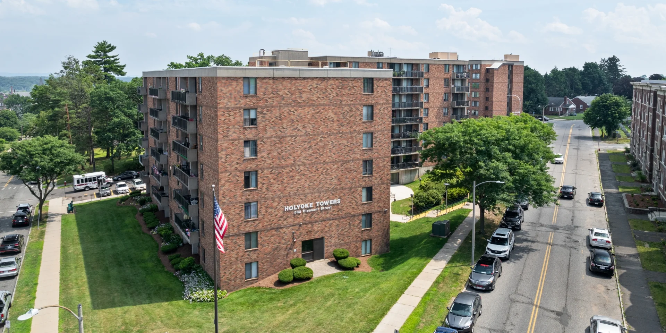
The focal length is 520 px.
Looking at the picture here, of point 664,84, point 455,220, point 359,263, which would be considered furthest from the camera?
point 664,84

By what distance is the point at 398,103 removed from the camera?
79.8 meters

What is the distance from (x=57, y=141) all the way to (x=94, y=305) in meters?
32.2

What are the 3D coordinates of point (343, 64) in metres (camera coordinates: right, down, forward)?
(1.55, -14.95, 75.50)

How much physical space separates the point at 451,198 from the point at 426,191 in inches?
123

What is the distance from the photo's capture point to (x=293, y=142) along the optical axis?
42.0 m

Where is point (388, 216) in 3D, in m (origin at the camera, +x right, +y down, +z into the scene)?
(5.19, 4.73, 48.38)

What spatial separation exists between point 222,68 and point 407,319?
71.7 ft

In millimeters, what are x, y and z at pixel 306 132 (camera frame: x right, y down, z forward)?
(-2186, -2815, 42500)

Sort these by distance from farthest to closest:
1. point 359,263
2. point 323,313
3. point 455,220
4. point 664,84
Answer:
1. point 664,84
2. point 455,220
3. point 359,263
4. point 323,313

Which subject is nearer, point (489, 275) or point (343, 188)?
point (489, 275)

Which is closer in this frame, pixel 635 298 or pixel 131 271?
pixel 635 298

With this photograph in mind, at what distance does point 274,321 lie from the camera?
34.7m

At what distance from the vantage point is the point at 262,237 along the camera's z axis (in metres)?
41.7

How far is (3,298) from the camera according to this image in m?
37.8

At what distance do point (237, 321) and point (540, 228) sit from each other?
32272 millimetres

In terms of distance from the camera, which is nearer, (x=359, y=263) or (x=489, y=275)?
(x=489, y=275)

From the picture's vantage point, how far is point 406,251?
48500 mm

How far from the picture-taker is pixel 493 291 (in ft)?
121

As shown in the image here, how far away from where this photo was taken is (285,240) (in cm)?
4288

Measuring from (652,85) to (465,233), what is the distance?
4519 centimetres

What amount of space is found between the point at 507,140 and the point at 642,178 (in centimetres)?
3723

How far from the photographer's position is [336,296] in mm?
37281
